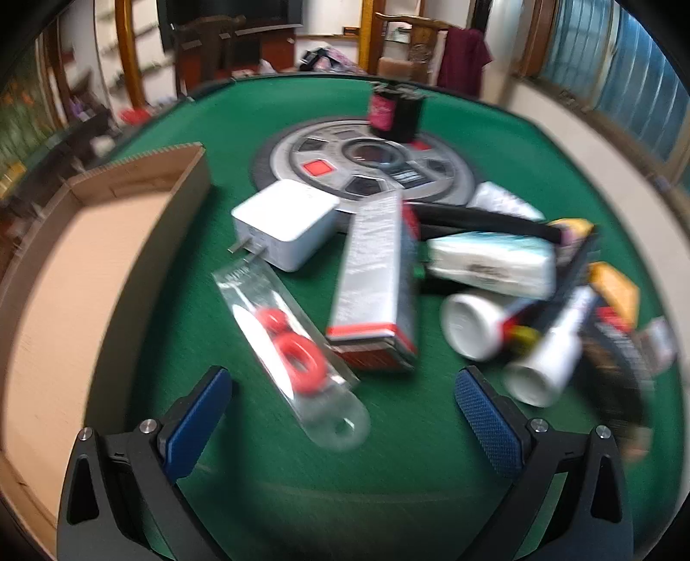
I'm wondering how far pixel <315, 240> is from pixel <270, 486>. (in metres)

0.122 m

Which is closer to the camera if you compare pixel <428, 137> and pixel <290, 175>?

Pixel <290, 175>

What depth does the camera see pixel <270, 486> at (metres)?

0.083 m

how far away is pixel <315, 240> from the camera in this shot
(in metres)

0.140 m

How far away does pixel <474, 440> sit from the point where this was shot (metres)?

0.096 m

